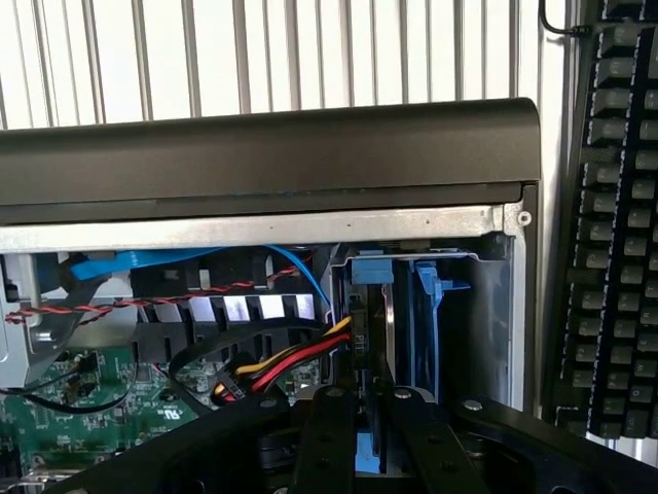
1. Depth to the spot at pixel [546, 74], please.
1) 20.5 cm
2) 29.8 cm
2) 29.8 cm
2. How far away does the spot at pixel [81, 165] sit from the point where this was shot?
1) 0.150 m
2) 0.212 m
1) 0.150 m
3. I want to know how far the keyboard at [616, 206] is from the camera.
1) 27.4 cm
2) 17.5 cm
1) 27.4 cm
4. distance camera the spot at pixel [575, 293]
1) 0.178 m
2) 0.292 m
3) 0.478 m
2) 0.292 m
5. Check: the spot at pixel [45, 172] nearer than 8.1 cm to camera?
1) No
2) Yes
1) No
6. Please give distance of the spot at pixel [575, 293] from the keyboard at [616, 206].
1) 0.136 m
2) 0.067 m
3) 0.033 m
2) 0.067 m
